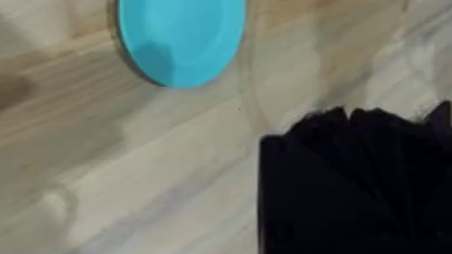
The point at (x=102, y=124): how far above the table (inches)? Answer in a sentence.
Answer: Measured up from the table, the point at (x=102, y=124) is at 0.0 inches.
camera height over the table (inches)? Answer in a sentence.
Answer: The lens's height over the table is 10.8 inches.
